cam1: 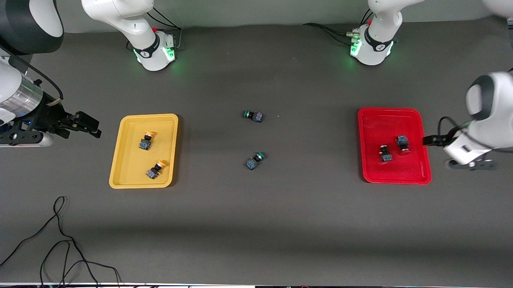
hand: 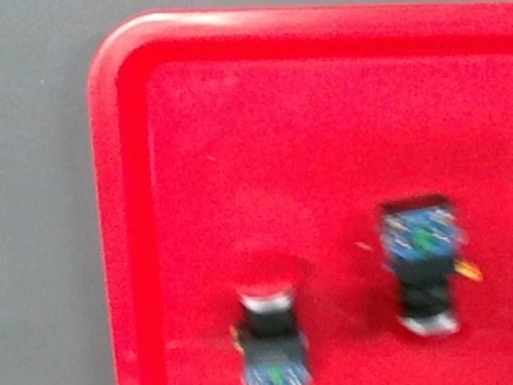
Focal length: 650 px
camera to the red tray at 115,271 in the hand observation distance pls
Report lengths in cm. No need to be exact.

33 centimeters

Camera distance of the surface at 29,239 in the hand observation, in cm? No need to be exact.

35 centimeters

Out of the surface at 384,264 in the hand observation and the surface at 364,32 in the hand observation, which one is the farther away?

the surface at 384,264 in the hand observation

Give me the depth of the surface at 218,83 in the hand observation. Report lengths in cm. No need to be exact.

33 centimeters

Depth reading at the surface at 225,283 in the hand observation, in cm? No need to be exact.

36 centimeters

